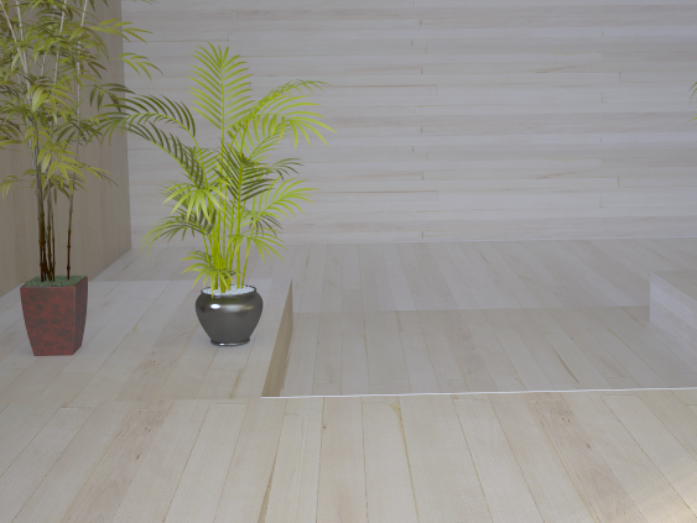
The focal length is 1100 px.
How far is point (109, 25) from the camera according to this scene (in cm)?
766

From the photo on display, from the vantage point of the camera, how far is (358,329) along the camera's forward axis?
5.58 meters

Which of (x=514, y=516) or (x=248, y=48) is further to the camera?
(x=248, y=48)

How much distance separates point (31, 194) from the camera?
575 centimetres

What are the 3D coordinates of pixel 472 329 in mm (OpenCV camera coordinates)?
(625, 342, 5524)

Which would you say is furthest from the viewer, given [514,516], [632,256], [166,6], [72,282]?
[166,6]

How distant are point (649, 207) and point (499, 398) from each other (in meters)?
5.28

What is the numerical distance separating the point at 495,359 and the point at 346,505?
2.40 metres

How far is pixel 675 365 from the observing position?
4.79 meters

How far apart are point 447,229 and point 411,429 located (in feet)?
17.2

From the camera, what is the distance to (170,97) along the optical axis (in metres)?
8.18

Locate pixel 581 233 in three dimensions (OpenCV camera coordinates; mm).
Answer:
(1790, -220, 8370)

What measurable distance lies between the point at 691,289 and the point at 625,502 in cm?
267

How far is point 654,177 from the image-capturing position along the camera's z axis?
830cm

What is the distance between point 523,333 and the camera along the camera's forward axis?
543 cm

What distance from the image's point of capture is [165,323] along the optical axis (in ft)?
15.1

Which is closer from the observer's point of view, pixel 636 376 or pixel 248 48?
pixel 636 376

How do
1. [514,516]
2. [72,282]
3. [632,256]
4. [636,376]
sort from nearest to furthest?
[514,516], [72,282], [636,376], [632,256]

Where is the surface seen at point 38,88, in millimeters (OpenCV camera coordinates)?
(-1067, -599, 3796)

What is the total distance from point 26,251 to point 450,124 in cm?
366

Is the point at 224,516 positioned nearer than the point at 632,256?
Yes

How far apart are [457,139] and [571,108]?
89 cm

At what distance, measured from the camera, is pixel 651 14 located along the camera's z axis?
8085 millimetres
